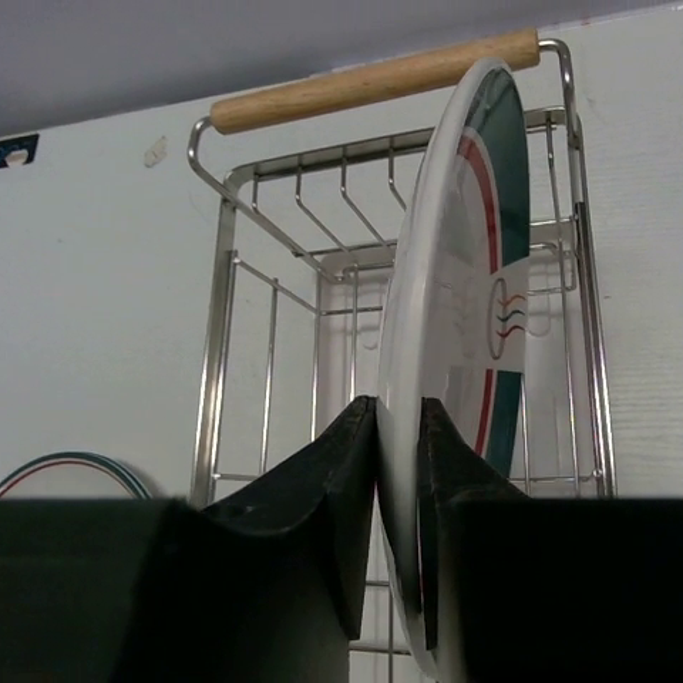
1. Does aligning the hand with the dish rack seen at column 322, row 271 involve moving right? Return a boolean.
false
2. Does the end effector have to travel left to line up with the plate seen at column 60, row 475? Return a boolean.
true
3. What's the camera depth reading for the dish rack seen at column 322, row 271, in inches? Tell me briefly.
14.7 inches, roughly.
4. Along the direction of approach, how far does the plate seen at column 60, row 475 lie ahead of the tips, in inches? Tell me briefly.
4.3 inches from the fingertips.
